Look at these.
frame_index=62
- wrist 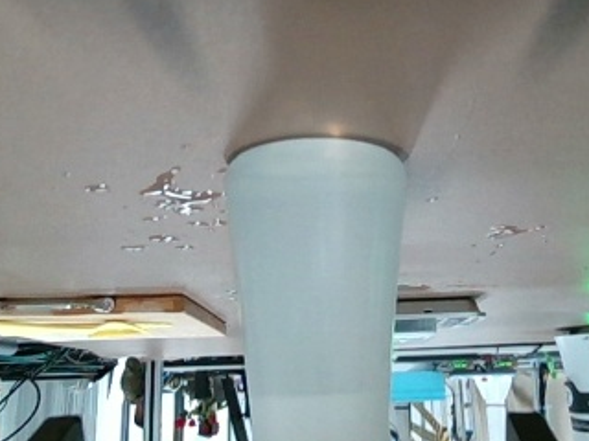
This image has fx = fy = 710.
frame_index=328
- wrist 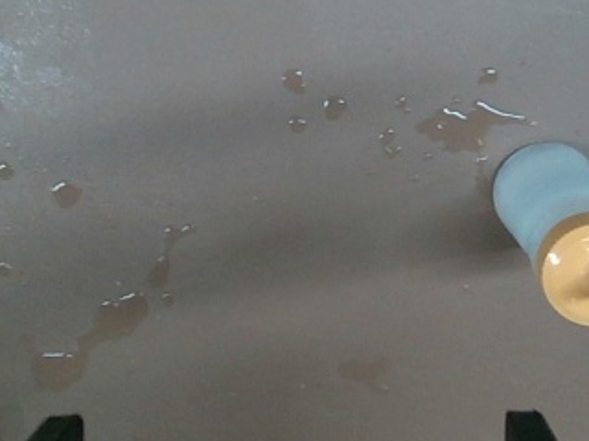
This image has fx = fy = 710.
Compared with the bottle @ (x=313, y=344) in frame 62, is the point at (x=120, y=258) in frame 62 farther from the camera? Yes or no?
Yes.
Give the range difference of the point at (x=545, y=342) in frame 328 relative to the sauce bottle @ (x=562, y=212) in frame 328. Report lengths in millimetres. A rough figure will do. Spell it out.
One hundred forty-three millimetres.
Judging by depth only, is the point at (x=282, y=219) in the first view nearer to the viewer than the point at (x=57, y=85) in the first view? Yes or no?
No.
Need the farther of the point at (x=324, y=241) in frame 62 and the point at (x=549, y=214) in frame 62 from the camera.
The point at (x=549, y=214) in frame 62.
